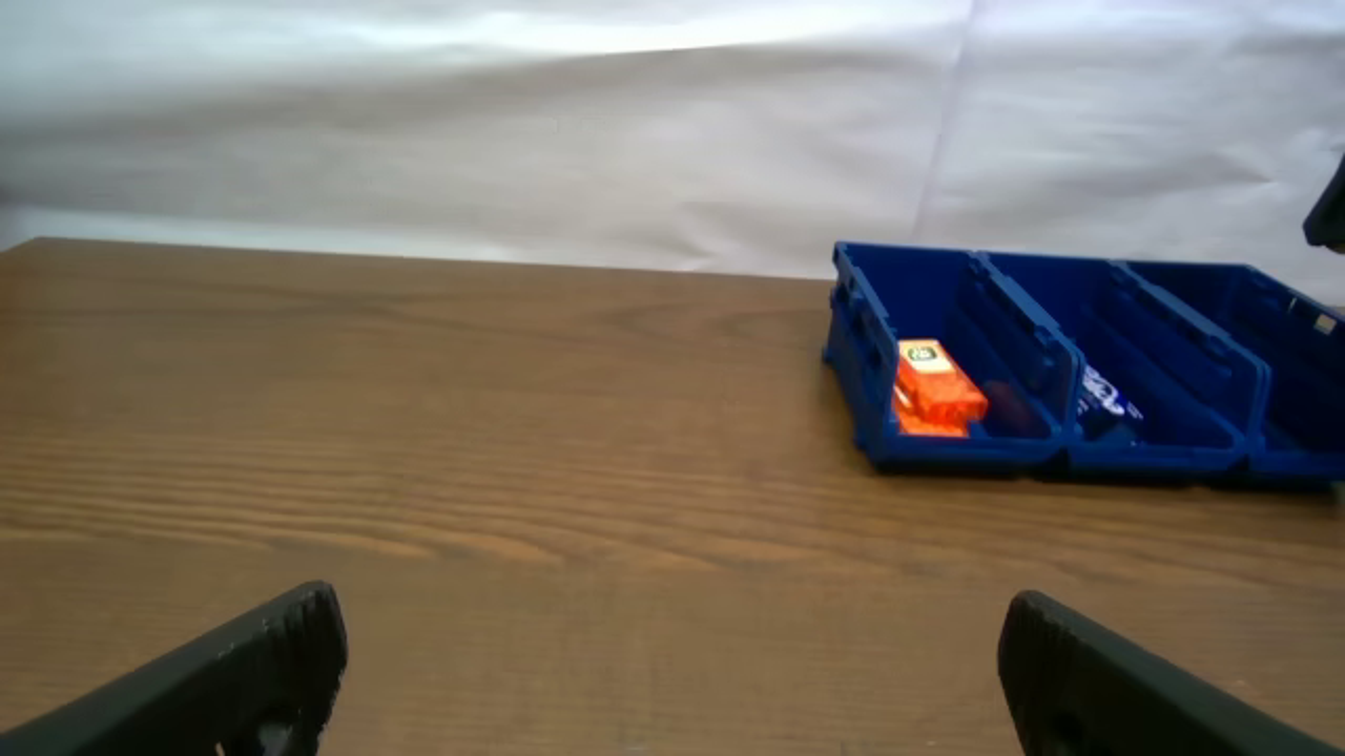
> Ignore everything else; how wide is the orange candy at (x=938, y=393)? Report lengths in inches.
roughly 1.8 inches
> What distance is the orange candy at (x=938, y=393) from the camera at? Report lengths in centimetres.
roughly 38.5 centimetres
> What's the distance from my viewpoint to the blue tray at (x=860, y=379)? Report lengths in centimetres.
roughly 40.7 centimetres
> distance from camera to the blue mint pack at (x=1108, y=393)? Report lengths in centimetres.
roughly 40.3 centimetres
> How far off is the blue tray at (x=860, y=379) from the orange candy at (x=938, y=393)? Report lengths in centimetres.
roughly 4.4 centimetres
